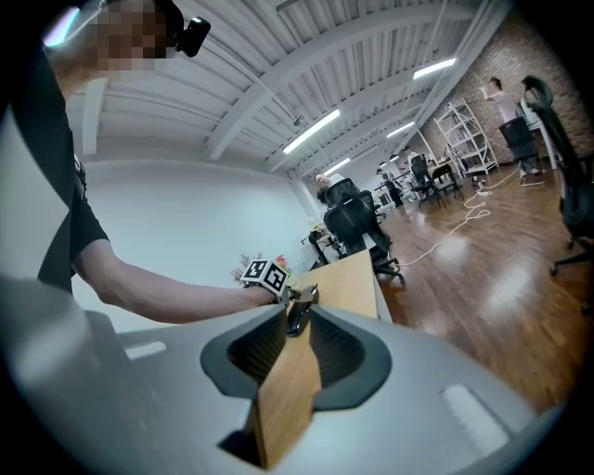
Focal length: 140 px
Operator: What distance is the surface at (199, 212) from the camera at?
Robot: approximately 157 centimetres
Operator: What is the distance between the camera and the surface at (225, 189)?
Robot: approximately 209 centimetres
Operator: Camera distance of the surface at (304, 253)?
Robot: approximately 339 centimetres
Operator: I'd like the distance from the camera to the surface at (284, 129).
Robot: approximately 253 centimetres
